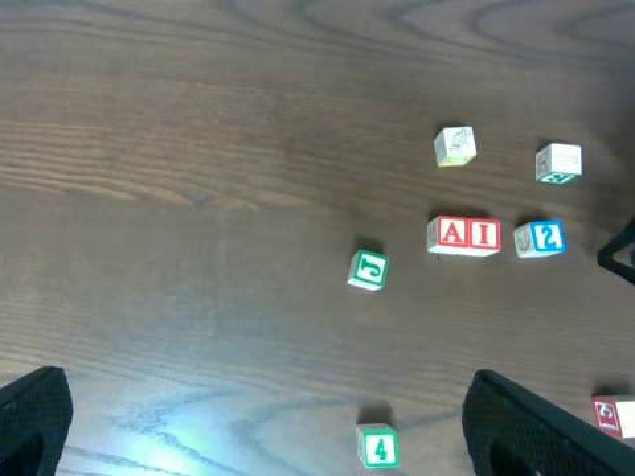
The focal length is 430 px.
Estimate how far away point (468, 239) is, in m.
0.406
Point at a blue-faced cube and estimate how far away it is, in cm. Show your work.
Pixel: (539, 237)
Endpoints: (536, 221), (543, 256)
Size in the image = sqrt((543 - 536)^2 + (256 - 221)^2) = 36 px
True size: about 3.4 cm
Distance from the camera = focal length * true size / size in the image = 430 * 3.4 / 36 = 40.6 cm
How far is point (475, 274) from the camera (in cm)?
42.9
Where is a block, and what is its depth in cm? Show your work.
Pixel: (376, 435)
Endpoints: (357, 446), (397, 446)
Size in the image = 397 - 357 = 40 px
True size: about 3.4 cm
Distance from the camera = focal length * true size / size in the image = 430 * 3.4 / 40 = 36.5 cm
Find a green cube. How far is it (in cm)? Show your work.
Pixel: (371, 263)
Endpoints: (363, 288), (372, 252)
Size in the image = sqrt((372 - 363)^2 + (288 - 252)^2) = 37 px
True size: about 3.5 cm
Distance from the camera = focal length * true size / size in the image = 430 * 3.5 / 37 = 40.7 cm
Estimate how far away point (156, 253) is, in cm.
44.1
